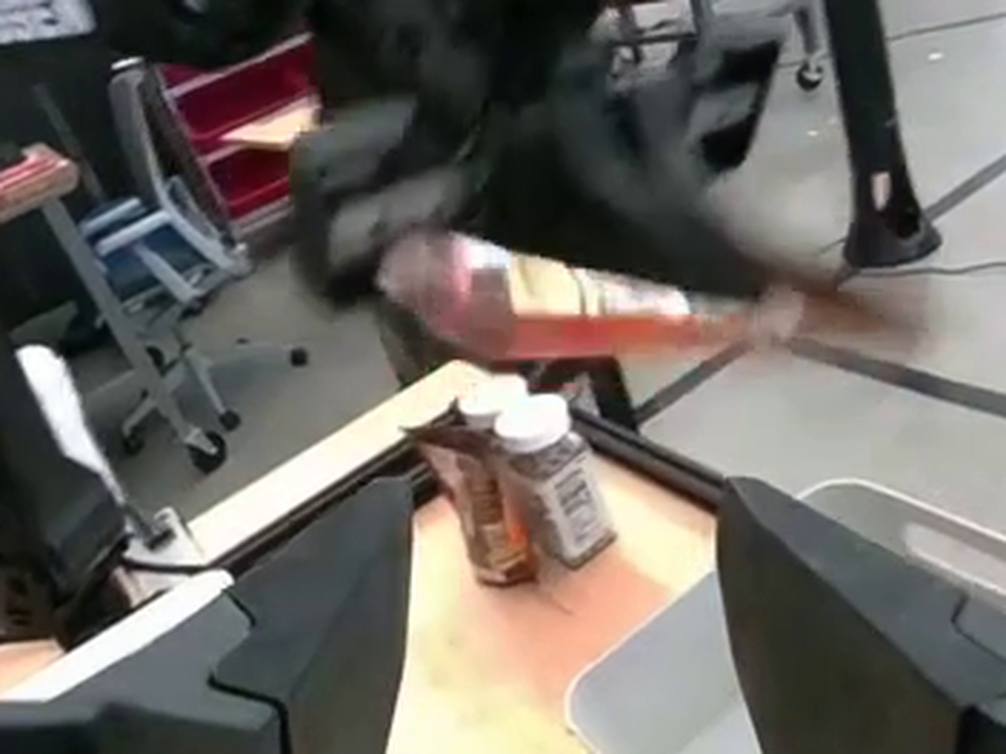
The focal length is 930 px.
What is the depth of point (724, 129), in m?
0.331
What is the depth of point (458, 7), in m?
0.286
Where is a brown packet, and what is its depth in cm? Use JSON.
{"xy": [455, 449], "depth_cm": 57.5}
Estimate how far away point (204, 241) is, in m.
2.937
